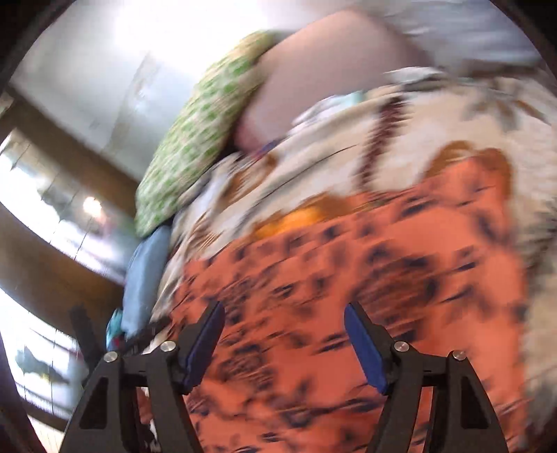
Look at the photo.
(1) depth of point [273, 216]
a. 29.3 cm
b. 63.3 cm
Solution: a. 29.3 cm
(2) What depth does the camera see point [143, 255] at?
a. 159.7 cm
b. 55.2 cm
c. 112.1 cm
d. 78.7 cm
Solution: b. 55.2 cm
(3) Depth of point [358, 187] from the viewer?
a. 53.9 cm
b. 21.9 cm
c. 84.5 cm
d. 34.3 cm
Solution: b. 21.9 cm
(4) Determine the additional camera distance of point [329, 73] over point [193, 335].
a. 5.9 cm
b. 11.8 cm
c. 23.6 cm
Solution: c. 23.6 cm
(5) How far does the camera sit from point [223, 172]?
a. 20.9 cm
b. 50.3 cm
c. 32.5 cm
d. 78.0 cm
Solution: b. 50.3 cm
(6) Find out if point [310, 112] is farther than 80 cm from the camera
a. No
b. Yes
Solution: a. No
